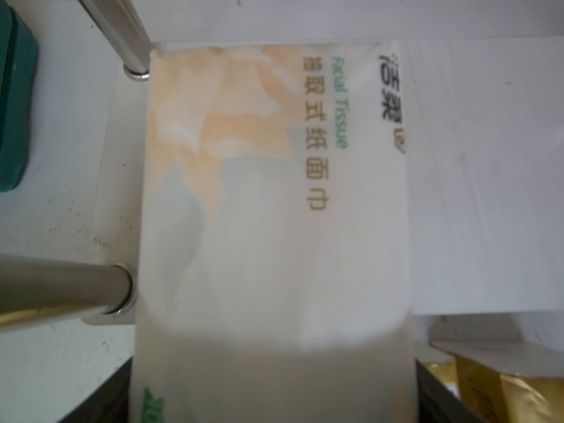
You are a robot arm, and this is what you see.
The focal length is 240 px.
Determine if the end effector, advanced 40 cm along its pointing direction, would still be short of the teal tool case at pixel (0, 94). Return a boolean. False
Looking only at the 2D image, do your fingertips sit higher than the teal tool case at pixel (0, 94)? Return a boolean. False.
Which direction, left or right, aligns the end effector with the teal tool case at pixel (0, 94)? Going by the photo, left.
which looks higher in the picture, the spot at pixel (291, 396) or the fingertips The fingertips are higher in the picture.
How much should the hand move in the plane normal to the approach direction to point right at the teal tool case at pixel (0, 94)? It's 25.1 cm to the left and 8.0 cm up.
